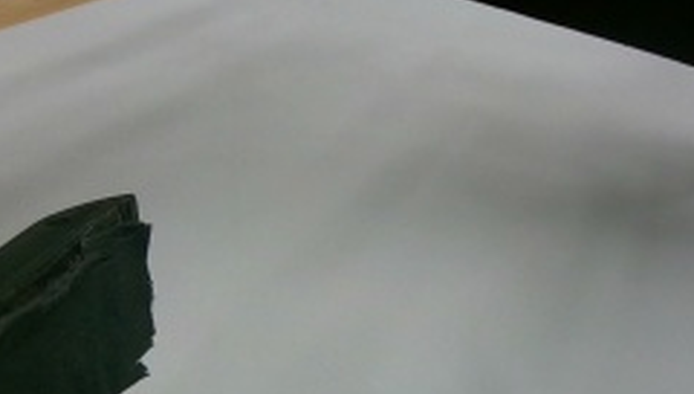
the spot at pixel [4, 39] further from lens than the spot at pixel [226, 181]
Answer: yes
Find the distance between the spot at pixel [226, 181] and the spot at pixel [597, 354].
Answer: 0.20 metres
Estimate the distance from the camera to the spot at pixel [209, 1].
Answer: 0.52 metres
